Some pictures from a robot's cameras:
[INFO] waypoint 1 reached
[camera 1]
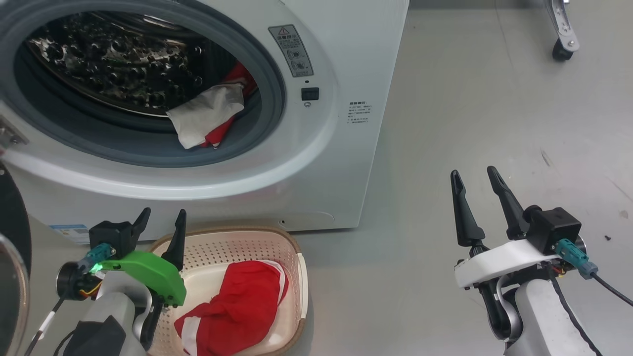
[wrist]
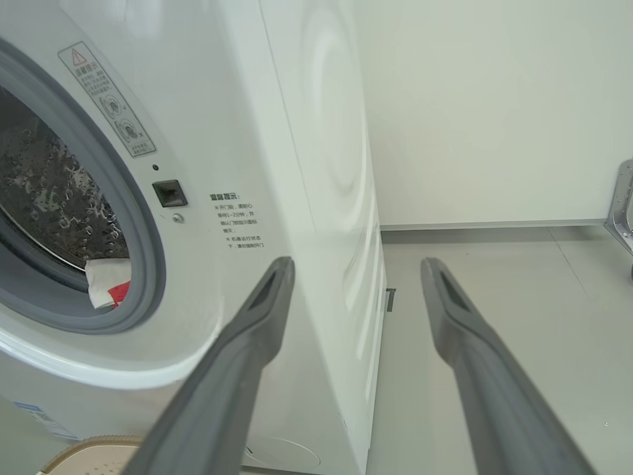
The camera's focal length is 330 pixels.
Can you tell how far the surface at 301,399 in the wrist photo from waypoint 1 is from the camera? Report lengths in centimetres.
35.8 centimetres.
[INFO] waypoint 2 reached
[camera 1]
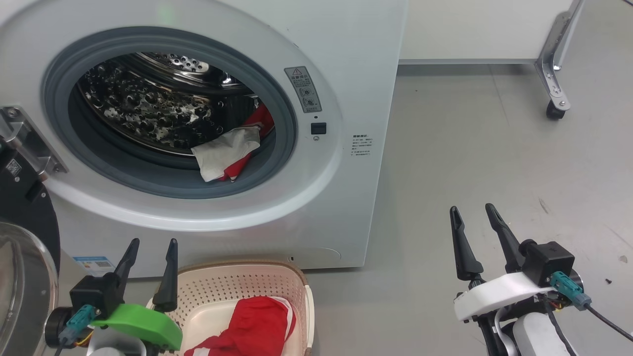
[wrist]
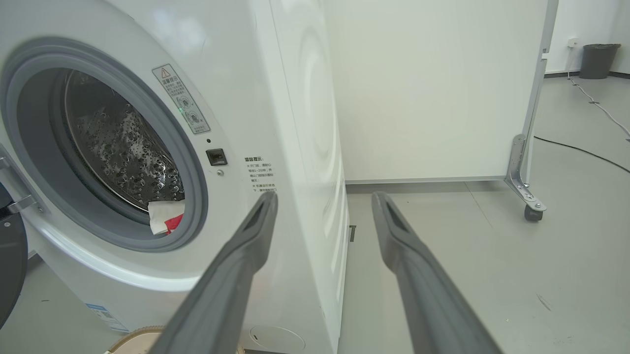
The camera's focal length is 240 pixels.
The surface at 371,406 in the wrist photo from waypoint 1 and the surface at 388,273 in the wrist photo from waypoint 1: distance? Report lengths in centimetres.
44.0 centimetres.
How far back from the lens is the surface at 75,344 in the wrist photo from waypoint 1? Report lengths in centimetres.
43.6 centimetres.
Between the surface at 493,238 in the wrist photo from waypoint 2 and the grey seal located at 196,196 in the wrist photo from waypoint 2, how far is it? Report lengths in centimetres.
85.1 centimetres.
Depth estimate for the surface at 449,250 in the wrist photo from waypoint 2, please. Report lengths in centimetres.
73.5 centimetres.
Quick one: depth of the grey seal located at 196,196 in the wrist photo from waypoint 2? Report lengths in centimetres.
34.6 centimetres.
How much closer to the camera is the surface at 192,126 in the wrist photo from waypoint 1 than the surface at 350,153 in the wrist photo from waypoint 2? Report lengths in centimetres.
73.4 centimetres.
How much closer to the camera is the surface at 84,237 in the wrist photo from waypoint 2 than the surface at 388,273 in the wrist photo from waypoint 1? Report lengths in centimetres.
45.6 centimetres.
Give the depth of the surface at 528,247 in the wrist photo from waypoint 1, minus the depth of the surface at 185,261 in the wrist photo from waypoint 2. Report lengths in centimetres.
44.6 centimetres.
